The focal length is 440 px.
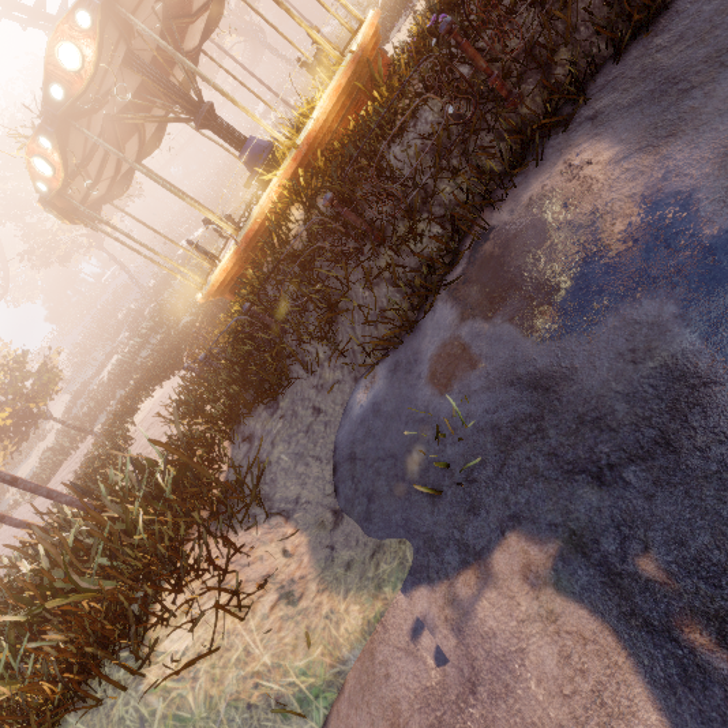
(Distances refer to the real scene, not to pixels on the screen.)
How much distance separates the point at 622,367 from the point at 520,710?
186 centimetres

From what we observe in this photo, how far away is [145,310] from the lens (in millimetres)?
36269

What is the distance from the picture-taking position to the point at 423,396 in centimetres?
405

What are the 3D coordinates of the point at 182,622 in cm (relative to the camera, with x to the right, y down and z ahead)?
(-162, 229, 372)

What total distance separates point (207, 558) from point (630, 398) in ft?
11.5

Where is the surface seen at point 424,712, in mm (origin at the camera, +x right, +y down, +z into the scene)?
(339, 1979, 2453)

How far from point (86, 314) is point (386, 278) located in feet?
216

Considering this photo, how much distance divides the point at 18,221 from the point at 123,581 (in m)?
41.0

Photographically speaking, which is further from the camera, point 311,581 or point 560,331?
point 311,581

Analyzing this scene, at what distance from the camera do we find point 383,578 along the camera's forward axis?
3181 mm

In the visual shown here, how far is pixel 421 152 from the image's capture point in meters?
5.39

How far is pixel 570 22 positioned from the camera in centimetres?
438

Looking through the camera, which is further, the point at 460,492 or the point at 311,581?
the point at 311,581

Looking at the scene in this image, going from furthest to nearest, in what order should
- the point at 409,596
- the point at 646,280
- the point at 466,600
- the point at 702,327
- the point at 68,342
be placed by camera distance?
the point at 68,342
the point at 409,596
the point at 646,280
the point at 466,600
the point at 702,327

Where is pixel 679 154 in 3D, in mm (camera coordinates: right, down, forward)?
(2106, -1398, 3090)

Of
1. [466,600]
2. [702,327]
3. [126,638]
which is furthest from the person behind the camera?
[126,638]

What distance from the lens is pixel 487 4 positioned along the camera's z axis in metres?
5.76

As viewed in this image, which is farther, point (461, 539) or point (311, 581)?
point (311, 581)

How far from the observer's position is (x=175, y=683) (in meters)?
3.33

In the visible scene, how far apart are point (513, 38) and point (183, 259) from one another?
3602 cm

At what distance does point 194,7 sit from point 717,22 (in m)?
11.3

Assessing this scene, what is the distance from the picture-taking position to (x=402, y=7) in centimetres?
1802

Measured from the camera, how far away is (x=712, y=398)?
84.5 inches
